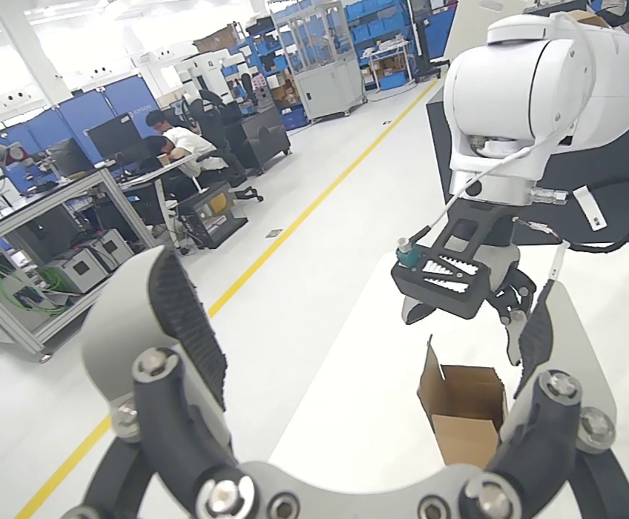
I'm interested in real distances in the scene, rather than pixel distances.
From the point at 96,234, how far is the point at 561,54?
3.51 meters

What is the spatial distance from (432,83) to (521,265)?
6.27 meters

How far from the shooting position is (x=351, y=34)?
6.24 meters

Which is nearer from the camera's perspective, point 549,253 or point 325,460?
point 325,460

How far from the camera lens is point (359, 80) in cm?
643.1

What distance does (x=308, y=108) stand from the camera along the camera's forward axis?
634.5 cm

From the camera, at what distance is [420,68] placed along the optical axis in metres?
6.55

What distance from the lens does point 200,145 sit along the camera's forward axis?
339.7 centimetres

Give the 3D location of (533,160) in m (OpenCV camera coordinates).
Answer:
(0.184, -0.084, 0.278)

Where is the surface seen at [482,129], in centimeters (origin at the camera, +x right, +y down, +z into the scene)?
(14.7, -11.5, 29.5)

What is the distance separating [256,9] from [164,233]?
6281 mm

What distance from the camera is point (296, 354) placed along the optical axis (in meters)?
1.73

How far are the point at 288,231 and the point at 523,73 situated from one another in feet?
8.83

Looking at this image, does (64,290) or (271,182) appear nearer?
(64,290)

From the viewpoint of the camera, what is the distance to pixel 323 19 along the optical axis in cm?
573.7

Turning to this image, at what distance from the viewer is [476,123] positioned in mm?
295

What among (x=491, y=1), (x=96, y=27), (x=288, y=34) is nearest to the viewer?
(x=491, y=1)

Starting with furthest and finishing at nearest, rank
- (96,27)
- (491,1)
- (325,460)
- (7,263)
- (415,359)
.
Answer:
(96,27)
(7,263)
(491,1)
(415,359)
(325,460)

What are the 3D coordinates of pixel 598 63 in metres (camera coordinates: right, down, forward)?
(0.235, -0.165, 0.261)

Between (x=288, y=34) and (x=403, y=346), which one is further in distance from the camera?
(x=288, y=34)

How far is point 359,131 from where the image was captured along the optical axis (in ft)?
15.93

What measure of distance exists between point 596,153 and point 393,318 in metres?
0.91

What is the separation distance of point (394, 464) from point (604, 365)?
0.34 m
